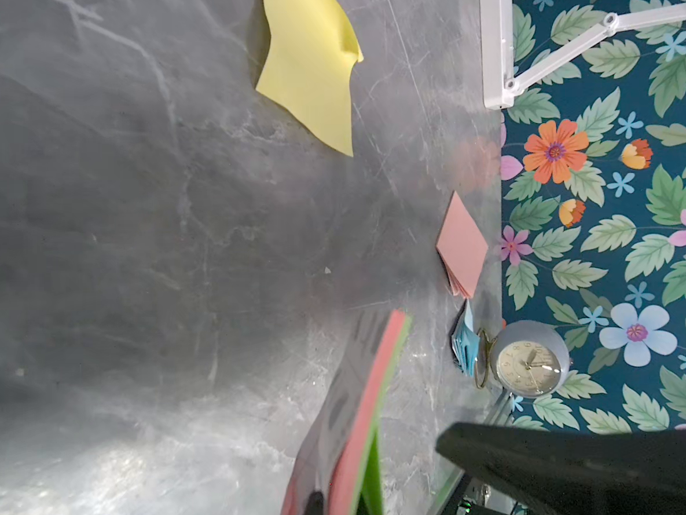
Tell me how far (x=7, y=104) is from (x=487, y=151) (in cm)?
50.8

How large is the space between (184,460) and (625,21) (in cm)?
56.0

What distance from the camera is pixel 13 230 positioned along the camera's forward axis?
0.11 m

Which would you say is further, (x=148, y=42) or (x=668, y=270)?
(x=668, y=270)

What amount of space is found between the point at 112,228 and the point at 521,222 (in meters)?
0.64

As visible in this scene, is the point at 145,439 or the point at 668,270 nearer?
the point at 145,439

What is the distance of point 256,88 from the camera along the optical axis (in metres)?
0.18

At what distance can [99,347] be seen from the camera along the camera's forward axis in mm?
123

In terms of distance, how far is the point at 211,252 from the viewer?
0.526 feet

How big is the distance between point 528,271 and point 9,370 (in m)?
0.67

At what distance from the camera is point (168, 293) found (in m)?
0.14

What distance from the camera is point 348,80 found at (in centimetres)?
24.3

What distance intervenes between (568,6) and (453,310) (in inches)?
18.83

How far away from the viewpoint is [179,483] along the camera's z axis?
14.4 centimetres

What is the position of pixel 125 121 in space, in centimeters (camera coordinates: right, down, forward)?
(-7.3, -4.2, 13.4)

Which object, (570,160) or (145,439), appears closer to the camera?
(145,439)

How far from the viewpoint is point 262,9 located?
189 millimetres

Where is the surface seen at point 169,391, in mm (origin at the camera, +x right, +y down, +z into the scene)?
(-65, 48, 142)

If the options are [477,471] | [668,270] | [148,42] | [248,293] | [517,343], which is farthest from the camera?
[668,270]

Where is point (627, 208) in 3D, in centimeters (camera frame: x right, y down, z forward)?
(40.8, -6.3, 56.5)

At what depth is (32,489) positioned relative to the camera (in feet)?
0.35

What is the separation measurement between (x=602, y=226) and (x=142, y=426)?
2.129ft

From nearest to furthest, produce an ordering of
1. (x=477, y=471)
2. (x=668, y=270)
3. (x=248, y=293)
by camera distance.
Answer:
1. (x=477, y=471)
2. (x=248, y=293)
3. (x=668, y=270)
